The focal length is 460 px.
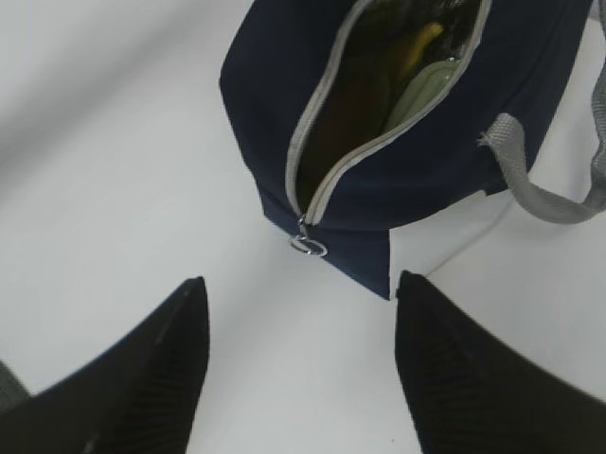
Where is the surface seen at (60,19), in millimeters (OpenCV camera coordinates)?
(-308, -240, 589)

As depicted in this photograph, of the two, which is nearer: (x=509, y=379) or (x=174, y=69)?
(x=509, y=379)

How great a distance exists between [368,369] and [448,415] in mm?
295

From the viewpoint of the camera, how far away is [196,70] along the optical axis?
1.700 ft

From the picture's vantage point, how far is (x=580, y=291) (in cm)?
36.3

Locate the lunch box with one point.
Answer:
(423, 90)

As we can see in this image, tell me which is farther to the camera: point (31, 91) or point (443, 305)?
point (31, 91)

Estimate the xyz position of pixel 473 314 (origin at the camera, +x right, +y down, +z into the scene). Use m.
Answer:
(0.133, 0.083, 0.369)

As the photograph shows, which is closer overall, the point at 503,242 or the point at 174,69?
the point at 503,242

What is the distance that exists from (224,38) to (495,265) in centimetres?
37.6

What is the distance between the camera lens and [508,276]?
14.81 inches

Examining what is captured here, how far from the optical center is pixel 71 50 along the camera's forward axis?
563 millimetres

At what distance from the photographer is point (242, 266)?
417 mm

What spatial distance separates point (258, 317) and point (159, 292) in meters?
0.096

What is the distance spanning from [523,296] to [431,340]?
0.315 meters

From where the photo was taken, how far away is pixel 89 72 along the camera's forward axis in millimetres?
544

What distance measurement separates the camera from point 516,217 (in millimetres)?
394

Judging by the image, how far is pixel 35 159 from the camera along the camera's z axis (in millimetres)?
504

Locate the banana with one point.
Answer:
(417, 44)
